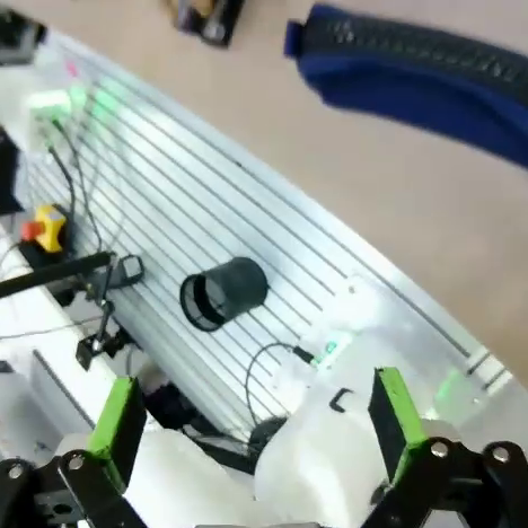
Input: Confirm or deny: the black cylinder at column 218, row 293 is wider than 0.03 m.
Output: yes
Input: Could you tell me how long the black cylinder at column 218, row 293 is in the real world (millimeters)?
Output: 124 mm
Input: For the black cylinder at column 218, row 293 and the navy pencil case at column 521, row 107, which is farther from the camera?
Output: the black cylinder
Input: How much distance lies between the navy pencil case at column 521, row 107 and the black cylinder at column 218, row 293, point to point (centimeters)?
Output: 41.6 cm
